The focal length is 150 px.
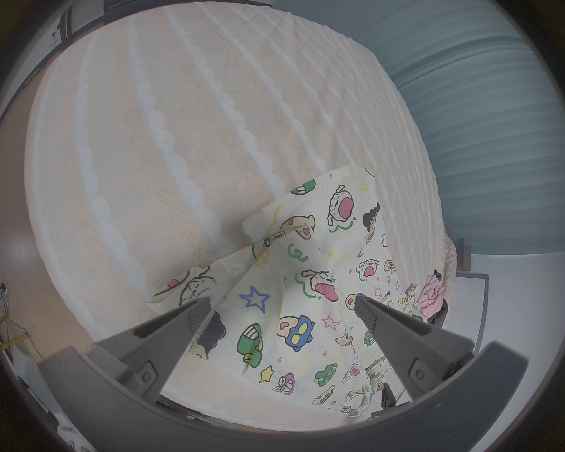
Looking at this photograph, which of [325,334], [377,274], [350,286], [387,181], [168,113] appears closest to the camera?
[168,113]

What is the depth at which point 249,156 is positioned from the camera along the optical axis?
14.7 cm

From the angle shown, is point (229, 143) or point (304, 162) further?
point (304, 162)

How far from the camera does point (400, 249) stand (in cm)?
31.2

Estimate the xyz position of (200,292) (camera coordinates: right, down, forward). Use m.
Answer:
(-0.066, 0.054, 0.110)

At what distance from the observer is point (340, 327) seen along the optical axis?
18.3 centimetres

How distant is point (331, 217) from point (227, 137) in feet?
0.485

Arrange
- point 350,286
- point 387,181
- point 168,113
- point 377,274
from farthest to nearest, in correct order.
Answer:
point 387,181 → point 377,274 → point 350,286 → point 168,113

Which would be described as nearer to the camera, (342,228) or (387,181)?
(342,228)

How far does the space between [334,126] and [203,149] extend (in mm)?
208

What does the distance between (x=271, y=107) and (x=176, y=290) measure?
0.222 m

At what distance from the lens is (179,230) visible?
11.4 cm

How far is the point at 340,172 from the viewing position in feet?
0.654

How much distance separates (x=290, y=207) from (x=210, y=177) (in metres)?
0.085

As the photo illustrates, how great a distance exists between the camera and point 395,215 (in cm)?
30.7

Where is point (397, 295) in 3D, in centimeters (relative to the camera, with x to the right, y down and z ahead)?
(27.5, 16.6, 29.0)

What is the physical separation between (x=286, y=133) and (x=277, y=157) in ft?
0.129

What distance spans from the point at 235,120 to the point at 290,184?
94 mm

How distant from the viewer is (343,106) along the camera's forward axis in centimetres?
24.1

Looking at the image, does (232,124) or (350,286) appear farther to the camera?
(350,286)

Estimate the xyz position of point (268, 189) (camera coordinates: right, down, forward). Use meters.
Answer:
(-0.014, -0.038, 0.156)

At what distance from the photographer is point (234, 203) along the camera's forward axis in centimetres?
13.8

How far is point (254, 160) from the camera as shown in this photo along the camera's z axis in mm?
150
